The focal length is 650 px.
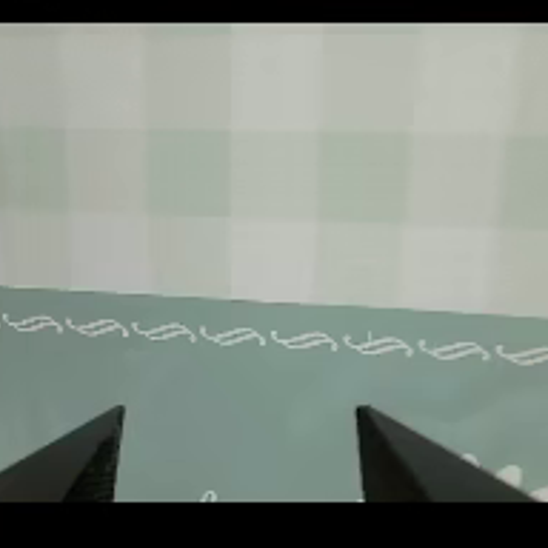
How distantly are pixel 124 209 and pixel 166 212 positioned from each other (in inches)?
0.84

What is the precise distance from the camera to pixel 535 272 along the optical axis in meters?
0.304

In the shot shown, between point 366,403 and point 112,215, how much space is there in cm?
15.6

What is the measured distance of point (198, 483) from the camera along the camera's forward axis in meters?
0.349

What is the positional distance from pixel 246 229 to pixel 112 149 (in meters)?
0.074

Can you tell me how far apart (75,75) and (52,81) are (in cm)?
1.2

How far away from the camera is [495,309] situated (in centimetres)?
31.0

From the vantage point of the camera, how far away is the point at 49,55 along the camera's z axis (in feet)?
0.984

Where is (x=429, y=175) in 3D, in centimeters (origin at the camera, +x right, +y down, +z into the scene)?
(6.9, -4.4, 29.8)

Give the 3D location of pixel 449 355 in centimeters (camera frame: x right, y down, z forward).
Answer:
(8.4, 3.9, 31.8)

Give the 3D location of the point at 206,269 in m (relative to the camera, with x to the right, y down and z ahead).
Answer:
(-0.033, -0.002, 0.319)

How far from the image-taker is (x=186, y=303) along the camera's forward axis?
324 millimetres

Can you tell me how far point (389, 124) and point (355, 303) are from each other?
0.084 m

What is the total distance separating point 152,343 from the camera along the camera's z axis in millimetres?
331

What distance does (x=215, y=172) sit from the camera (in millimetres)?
307

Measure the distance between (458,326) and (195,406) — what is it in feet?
0.450

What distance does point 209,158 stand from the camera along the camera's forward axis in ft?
1.002

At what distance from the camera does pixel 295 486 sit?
34.3 centimetres
